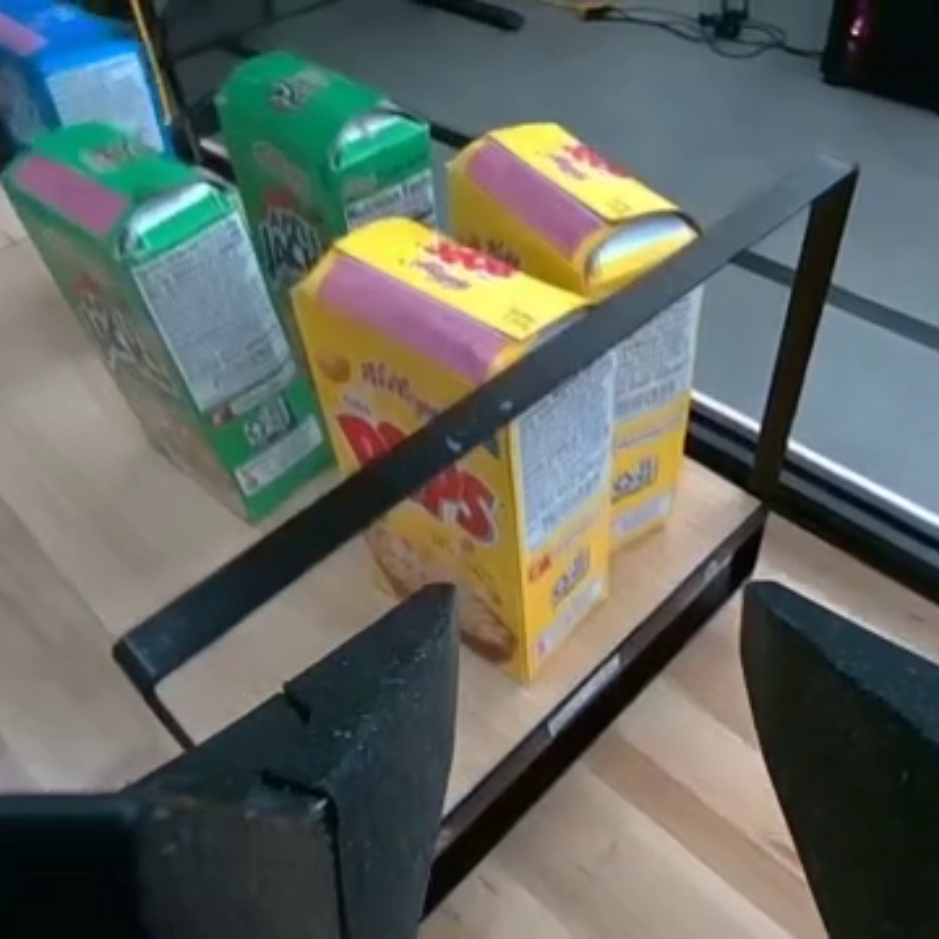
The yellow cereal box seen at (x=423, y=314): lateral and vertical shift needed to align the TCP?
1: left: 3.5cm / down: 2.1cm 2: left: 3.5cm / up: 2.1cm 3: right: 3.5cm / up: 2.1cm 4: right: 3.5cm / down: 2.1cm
2
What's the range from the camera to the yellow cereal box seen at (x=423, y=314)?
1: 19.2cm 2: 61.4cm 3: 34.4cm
1
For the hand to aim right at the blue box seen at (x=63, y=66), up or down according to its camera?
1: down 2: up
2
